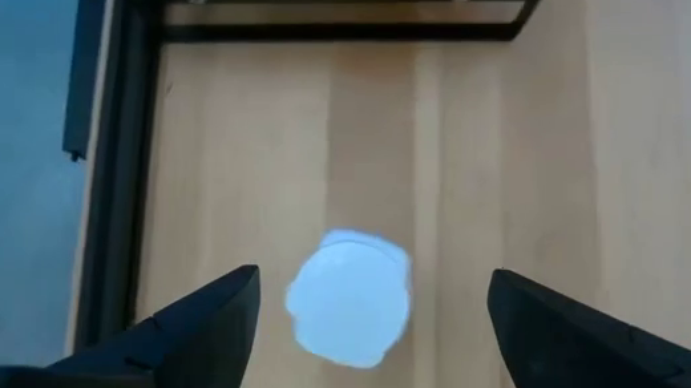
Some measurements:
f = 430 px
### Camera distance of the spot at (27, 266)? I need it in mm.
approximately 221 millimetres

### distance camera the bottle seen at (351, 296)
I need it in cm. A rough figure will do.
approximately 14 centimetres

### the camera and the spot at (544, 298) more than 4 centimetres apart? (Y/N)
Y

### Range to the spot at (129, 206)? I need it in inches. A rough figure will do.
approximately 9 inches

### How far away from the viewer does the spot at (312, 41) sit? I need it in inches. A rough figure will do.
approximately 10 inches

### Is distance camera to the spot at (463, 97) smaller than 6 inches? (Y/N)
N

